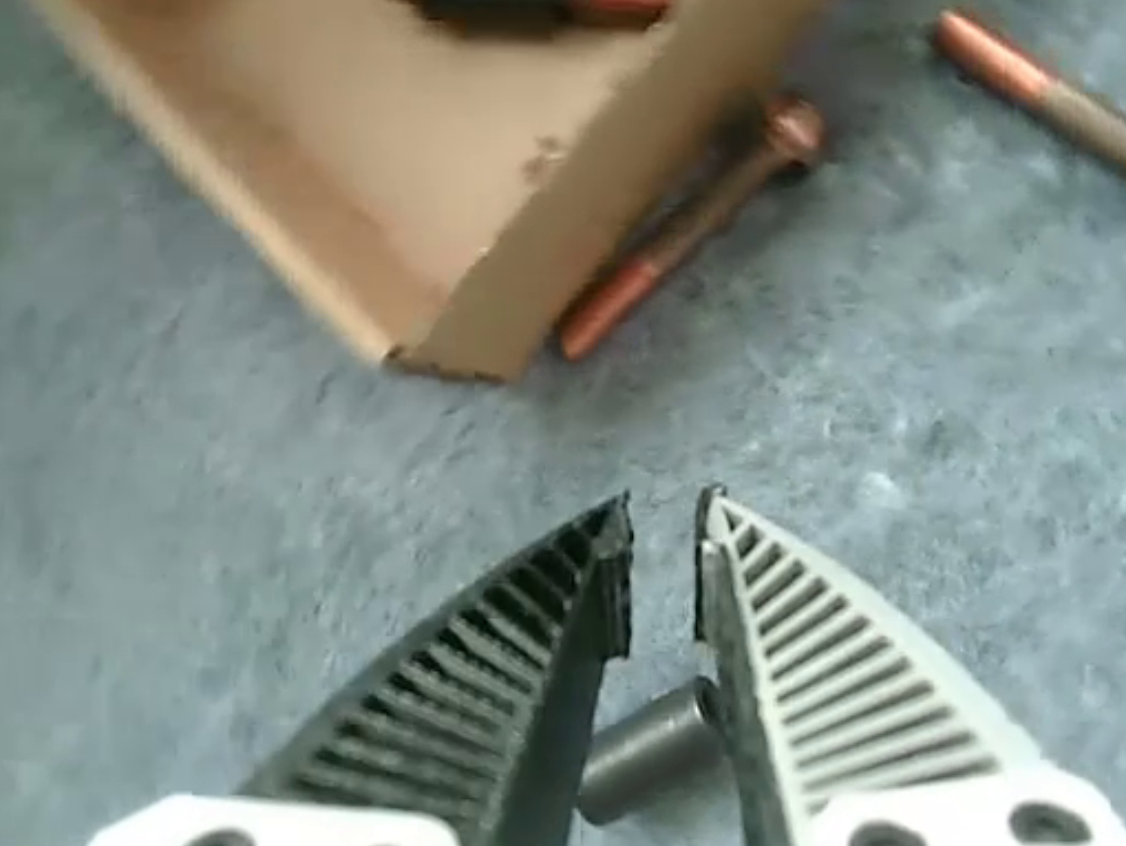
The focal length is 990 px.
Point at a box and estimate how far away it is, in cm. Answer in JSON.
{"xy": [709, 40], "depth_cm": 18.9}
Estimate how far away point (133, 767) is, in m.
0.259
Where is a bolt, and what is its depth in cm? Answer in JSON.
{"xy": [687, 228], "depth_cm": 21.5}
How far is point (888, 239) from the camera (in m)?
0.209
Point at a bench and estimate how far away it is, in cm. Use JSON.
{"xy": [1040, 506], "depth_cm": 19.5}
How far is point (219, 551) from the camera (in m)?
0.255
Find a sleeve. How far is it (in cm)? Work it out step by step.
Position in the image: (648, 752)
Edge pixels: (629, 716), (671, 788)
Apparent span = sqrt((671 - 629)^2 + (788 - 716)^2) = 83 px
Actual span: about 1.6 cm
Distance = focal length * actual span / apparent span = 990 * 1.6 / 83 = 19.1 cm
